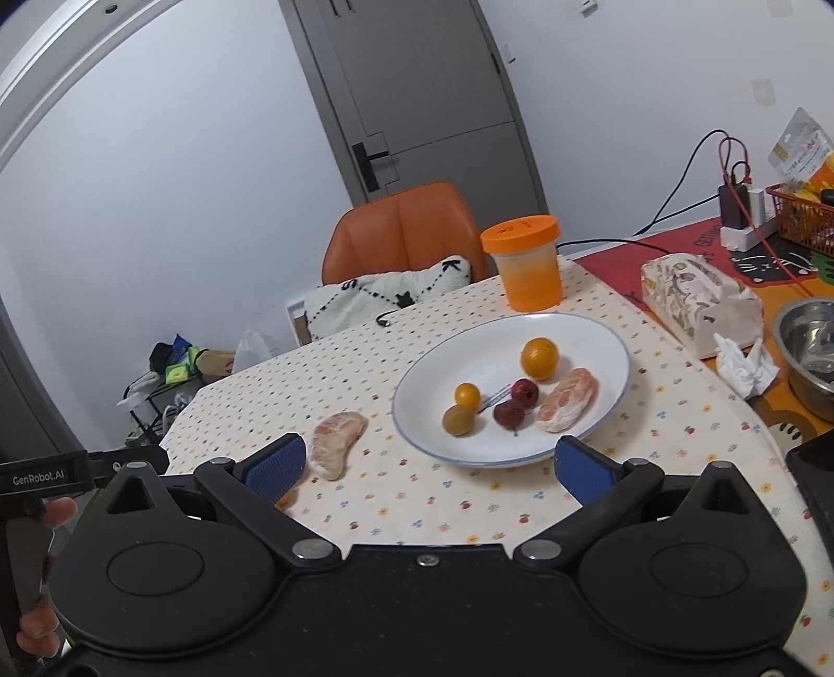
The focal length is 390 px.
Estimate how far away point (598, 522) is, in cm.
6.3
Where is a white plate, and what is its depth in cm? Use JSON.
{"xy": [482, 355], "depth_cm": 40.6}
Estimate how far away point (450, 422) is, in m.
0.322
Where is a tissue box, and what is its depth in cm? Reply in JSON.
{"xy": [699, 302], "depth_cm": 28.6}
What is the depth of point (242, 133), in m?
1.496
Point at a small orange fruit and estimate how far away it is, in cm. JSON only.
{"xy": [540, 355], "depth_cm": 33.8}
